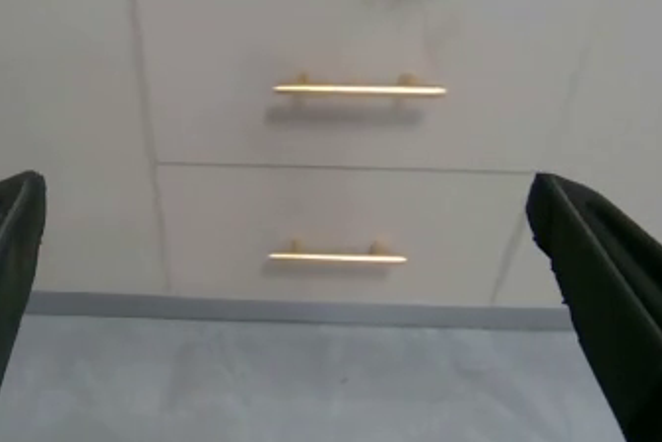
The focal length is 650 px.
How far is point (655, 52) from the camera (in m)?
0.586
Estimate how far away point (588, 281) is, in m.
0.102
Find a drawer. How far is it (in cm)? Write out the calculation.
Position in the image: (475, 24)
Edges: (145, 59), (576, 65)
Size in pixels = sqrt((576 - 145)^2 + (65 - 59)^2) = 431 px
True size ≈ 40.5 cm
Distance = focal length * true size / size in pixels = 650 * 40.5 / 431 = 61.1 cm
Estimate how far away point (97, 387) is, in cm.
84.3
